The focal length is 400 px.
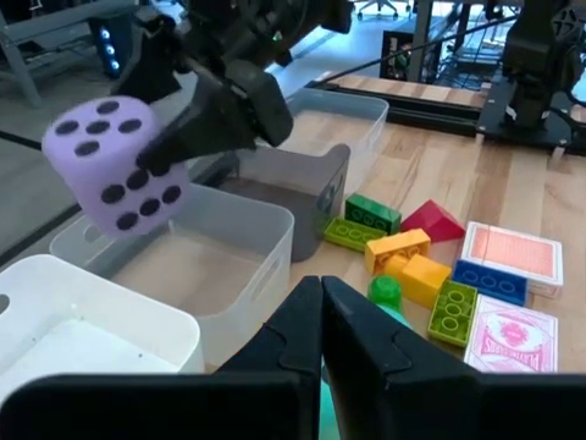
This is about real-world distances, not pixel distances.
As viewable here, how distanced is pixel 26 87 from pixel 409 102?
3192 mm

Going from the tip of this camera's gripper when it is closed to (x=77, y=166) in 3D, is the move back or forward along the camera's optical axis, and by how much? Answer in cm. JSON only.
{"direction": "forward", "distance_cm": 13.8}

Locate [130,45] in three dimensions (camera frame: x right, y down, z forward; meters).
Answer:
(-1.386, -1.478, 3.331)

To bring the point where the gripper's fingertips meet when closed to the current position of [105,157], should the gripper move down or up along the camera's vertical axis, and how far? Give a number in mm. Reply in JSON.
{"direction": "up", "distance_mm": 61}

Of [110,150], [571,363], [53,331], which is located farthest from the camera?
[53,331]

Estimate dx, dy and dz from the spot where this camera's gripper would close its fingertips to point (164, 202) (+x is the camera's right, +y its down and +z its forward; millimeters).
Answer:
(-108, -34, 195)

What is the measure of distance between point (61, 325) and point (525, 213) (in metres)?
0.523

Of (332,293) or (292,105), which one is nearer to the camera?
(332,293)

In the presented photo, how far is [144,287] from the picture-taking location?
0.410 metres

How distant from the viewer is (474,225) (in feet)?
1.427

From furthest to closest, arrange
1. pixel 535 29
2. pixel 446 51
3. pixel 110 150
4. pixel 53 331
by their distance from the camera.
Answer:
pixel 446 51 → pixel 535 29 → pixel 53 331 → pixel 110 150

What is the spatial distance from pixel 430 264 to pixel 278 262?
145 mm

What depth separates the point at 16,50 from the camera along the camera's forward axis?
2740 mm

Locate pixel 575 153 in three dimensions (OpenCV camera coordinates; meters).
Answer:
(0.405, -0.095, 0.566)

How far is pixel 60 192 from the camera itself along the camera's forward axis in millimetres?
2105

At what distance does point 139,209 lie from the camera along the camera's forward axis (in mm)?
292

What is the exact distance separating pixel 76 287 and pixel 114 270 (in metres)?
0.093

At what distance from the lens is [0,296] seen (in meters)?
0.327

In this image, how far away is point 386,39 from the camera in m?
2.408

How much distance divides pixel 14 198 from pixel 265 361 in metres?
2.500

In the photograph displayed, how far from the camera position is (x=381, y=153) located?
0.602 metres

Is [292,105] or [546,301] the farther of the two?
[292,105]

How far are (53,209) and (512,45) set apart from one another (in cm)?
210.2

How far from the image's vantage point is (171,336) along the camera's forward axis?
30.2 cm

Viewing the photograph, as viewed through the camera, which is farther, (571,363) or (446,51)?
(446,51)

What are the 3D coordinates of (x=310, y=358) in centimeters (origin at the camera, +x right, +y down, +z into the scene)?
(0.3, 2.2, 6.2)

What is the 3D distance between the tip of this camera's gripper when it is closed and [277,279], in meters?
0.259
